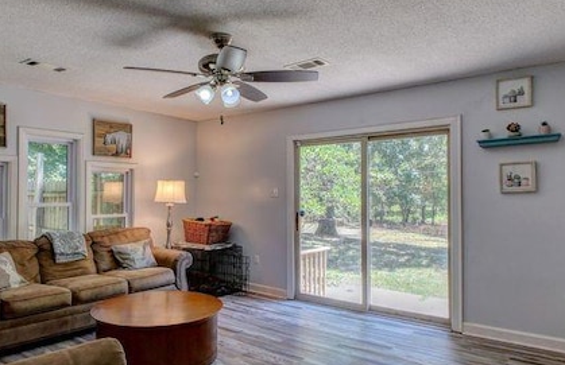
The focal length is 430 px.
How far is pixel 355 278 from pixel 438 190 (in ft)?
4.52

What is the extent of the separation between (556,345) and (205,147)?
4.75 meters

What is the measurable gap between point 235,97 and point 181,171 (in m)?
3.41

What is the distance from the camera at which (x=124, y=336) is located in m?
3.03

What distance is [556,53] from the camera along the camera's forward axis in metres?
3.59

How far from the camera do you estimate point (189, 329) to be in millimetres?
3149

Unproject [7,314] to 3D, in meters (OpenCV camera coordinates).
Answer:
(-2.27, 1.09, 3.35)

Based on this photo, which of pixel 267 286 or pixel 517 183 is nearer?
pixel 517 183

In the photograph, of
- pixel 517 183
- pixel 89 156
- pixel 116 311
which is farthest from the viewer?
pixel 89 156

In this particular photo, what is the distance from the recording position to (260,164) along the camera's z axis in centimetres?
577

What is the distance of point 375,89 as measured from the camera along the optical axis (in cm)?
470

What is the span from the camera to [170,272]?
4801mm

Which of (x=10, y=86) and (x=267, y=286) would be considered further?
(x=267, y=286)

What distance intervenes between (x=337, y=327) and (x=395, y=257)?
3.45 feet

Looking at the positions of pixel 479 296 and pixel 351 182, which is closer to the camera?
pixel 479 296

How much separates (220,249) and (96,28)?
11.7ft

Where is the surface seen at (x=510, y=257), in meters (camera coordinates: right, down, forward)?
(2.06, 0.69, 4.03)

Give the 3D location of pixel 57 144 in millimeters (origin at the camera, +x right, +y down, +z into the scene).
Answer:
(-2672, -446, 4921)

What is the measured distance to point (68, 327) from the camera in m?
3.78

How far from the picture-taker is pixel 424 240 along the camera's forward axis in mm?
4596

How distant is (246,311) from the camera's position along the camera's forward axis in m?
4.82

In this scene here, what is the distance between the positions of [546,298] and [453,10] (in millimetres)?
2640

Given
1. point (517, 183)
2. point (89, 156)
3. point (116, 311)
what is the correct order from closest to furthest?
point (116, 311) → point (517, 183) → point (89, 156)
